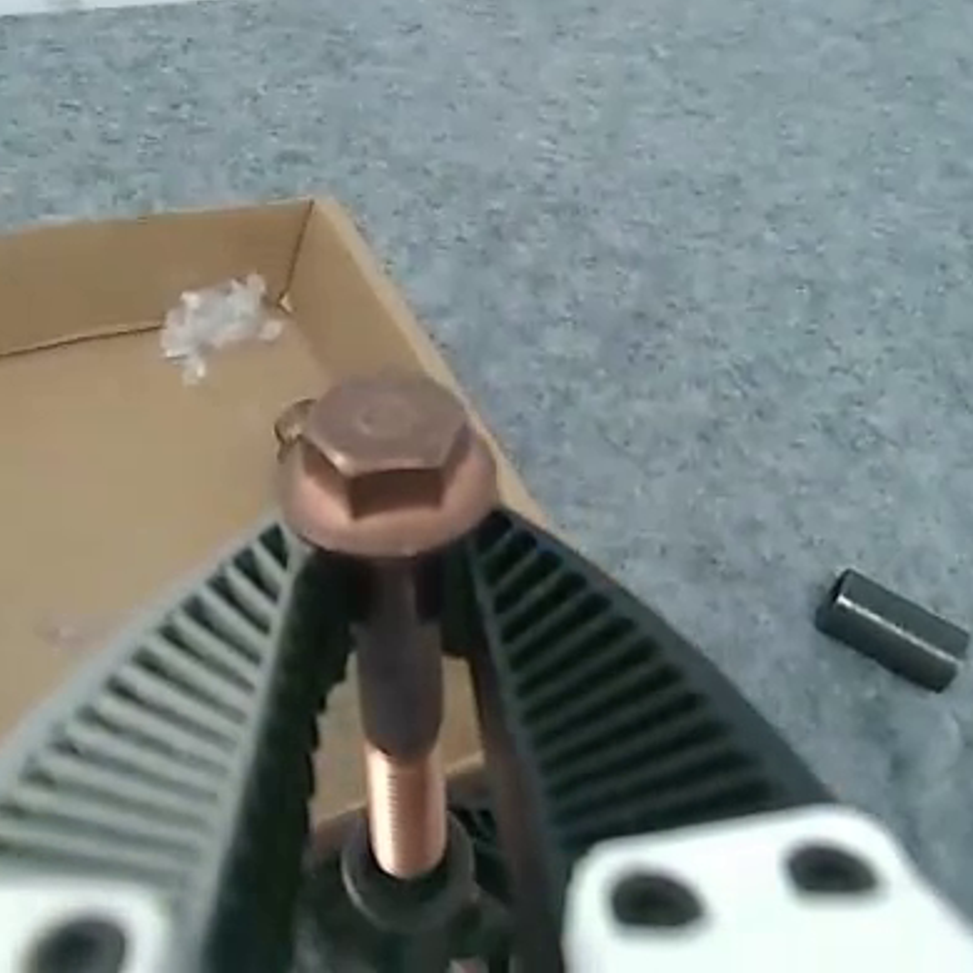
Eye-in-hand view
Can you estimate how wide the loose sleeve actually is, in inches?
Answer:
0.7 inches.
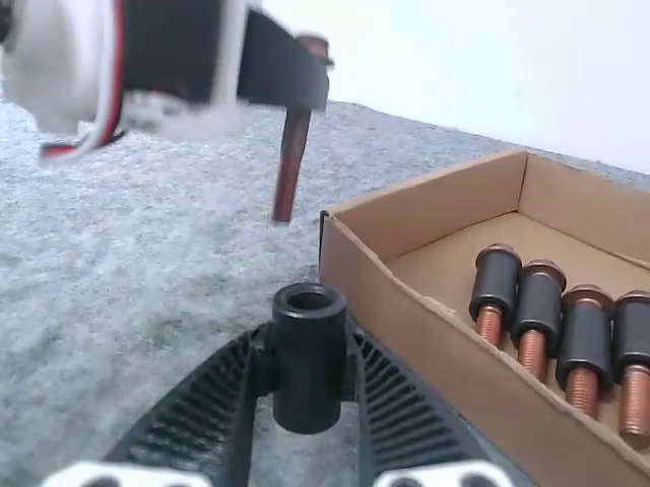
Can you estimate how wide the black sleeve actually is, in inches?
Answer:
0.7 inches.
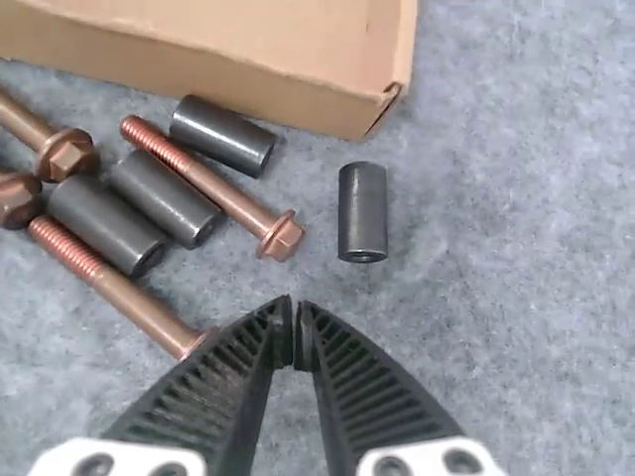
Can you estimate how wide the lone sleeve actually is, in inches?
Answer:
0.7 inches.
